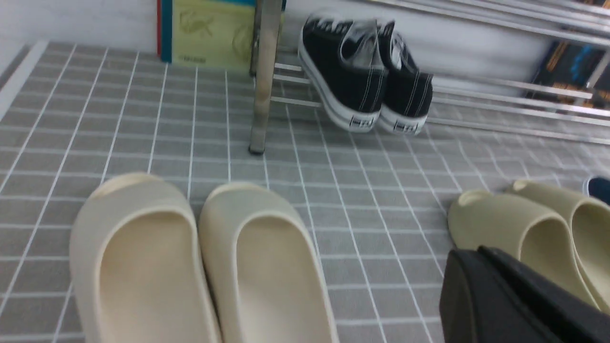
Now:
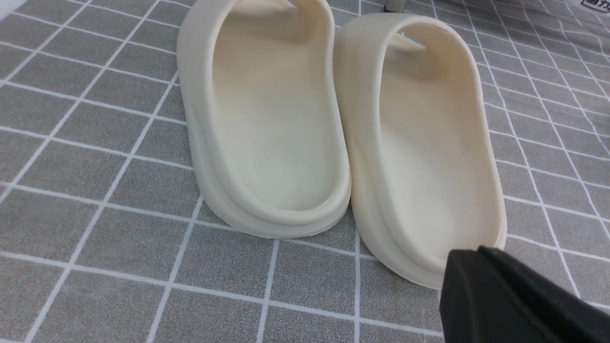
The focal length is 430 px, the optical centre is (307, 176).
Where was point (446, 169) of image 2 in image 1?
[299, 319]
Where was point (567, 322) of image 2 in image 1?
on the gripper
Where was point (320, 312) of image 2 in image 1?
out of view
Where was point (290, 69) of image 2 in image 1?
[167, 261]
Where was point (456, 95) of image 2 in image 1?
[299, 256]
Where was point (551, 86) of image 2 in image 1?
[388, 192]
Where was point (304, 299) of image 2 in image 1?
out of view
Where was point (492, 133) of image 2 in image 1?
[340, 258]
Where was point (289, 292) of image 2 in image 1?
out of view
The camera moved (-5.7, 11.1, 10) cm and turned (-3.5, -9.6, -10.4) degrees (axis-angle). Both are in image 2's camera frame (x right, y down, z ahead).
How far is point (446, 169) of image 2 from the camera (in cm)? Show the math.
In image 1: (299, 319)
Lens distortion: small
Without the rotation = (299, 319) rotated by (3.5, 9.6, 10.4) degrees = (347, 294)
Shift in y = 294 − 169 = 125 px
Pixels from centre = 294 − 176 = 118 px
Depth = (focal length × move down − pixels from centre × move ahead) ÷ shift = (430 × 11.1 − 118 × 10) ÷ 125 = (4773 − 1180) ÷ 125 = 3593 ÷ 125 = 28.7 cm
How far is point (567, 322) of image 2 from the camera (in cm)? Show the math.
In image 1: it moves with the camera, so can't triangulate
Depth by eye ≈ 8.6 cm
